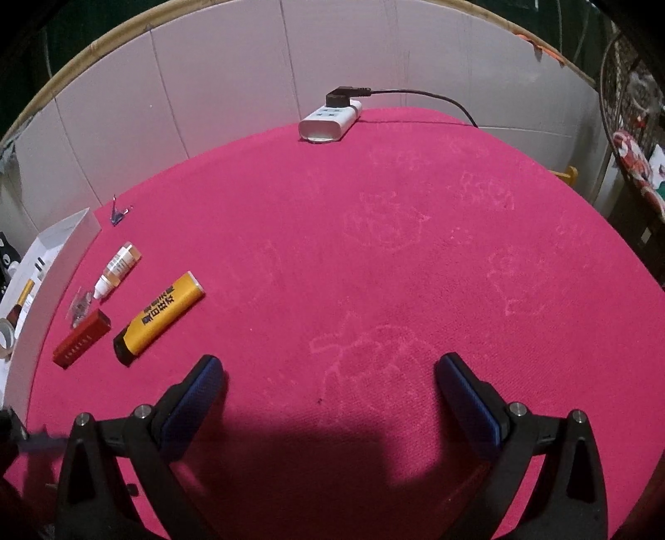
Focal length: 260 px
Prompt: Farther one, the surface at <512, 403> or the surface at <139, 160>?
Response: The surface at <139, 160>

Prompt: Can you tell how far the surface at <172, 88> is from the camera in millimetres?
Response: 238 mm

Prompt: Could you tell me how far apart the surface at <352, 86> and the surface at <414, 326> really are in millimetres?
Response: 404 mm

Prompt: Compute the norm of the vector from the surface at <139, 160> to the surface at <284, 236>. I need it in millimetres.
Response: 339 mm

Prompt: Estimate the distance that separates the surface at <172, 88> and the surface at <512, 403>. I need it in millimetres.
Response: 468 mm

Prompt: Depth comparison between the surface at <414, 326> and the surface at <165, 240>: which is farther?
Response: The surface at <165, 240>

